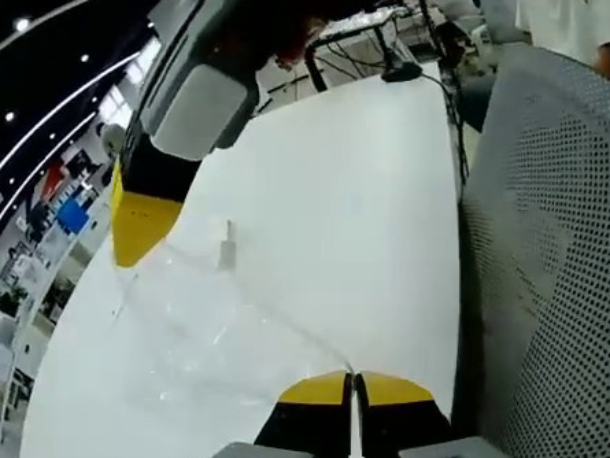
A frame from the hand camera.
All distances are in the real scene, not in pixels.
[INFO] measured distance pixel <431, 313> to pixel <498, 140>: 15 cm.
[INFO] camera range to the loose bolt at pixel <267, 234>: Not in frame.
[INFO] white table (x, y): <342, 196>
[INFO] pixel <232, 69> depth estimate: 8 cm.
